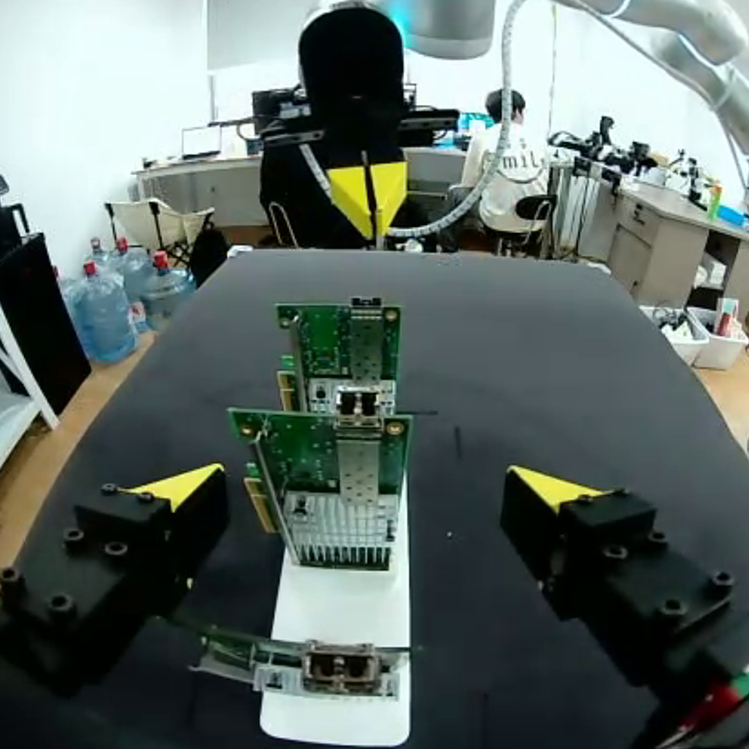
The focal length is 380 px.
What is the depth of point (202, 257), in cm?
208.1
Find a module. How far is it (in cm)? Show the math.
Position in the image: (328, 469)
Edges: (248, 443), (410, 431)
Span in the image = sqrt((410 - 248)^2 + (443 - 431)^2) = 162 px
True span: about 5.9 cm
Distance from the camera = focal length * true span / span in the image = 380 * 5.9 / 162 = 13.8 cm
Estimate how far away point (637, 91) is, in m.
2.019
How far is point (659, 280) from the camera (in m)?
1.518
